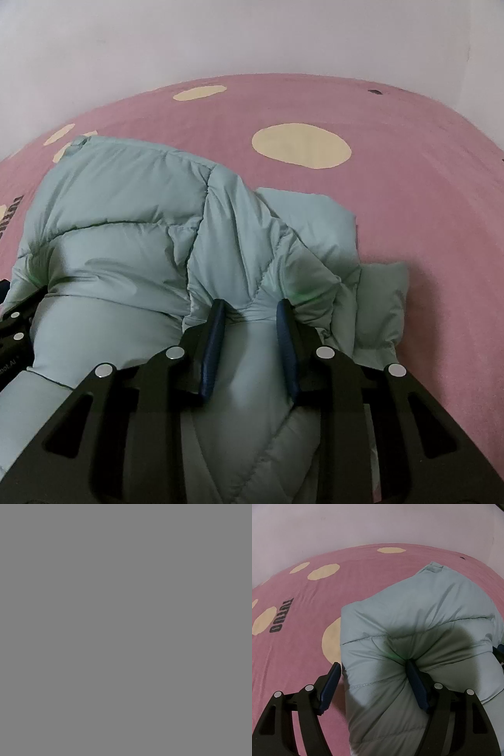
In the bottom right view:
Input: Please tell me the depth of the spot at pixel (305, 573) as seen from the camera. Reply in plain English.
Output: In this image, the depth of the spot at pixel (305, 573) is roughly 0.316 metres.
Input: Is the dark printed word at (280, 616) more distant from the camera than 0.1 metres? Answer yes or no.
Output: Yes
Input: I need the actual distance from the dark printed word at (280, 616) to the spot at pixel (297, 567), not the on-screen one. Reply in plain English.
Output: The real-world distance between the dark printed word at (280, 616) and the spot at pixel (297, 567) is approximately 0.378 metres.
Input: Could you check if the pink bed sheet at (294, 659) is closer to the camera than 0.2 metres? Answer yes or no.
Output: Yes
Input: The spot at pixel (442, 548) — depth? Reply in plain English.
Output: Measured from the camera, the spot at pixel (442, 548) is 0.473 metres away.
